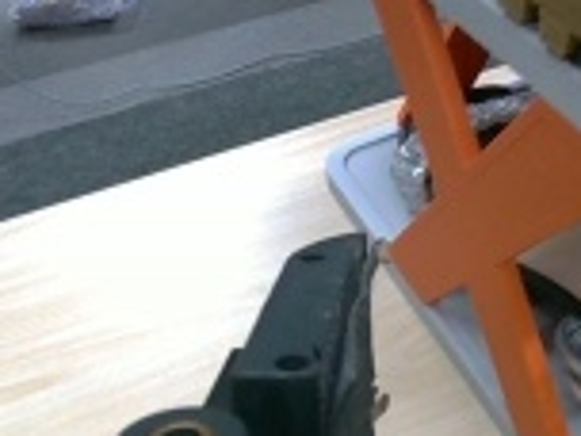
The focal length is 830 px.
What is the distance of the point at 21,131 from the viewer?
1.728m

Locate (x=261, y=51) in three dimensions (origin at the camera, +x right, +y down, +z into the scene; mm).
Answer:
(-51, -354, 1815)

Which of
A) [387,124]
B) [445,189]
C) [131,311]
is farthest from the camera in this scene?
[387,124]

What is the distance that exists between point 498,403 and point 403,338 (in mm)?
57

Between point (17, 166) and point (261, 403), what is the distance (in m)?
1.644

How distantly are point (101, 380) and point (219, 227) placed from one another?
9.6 centimetres

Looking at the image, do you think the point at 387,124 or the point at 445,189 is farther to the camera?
the point at 387,124

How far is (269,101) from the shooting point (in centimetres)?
167.2

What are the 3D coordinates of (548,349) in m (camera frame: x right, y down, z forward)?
(0.099, 0.051, 0.306)

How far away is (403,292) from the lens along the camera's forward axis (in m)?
0.361

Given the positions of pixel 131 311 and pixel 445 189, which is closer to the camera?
pixel 445 189

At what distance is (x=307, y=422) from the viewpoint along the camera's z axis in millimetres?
74

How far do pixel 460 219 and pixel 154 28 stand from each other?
1.780m

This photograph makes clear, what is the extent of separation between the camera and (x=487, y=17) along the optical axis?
19.3 cm

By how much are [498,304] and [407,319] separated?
96 millimetres

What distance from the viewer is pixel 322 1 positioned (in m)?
1.941

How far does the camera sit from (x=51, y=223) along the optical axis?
0.444 m

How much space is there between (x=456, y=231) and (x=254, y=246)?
14.8cm

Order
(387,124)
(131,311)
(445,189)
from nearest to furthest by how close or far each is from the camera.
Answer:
(445,189)
(131,311)
(387,124)

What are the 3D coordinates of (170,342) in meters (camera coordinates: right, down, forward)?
(-0.049, 0.054, 0.369)

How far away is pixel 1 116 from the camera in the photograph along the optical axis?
5.839 ft

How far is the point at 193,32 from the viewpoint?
6.313 feet
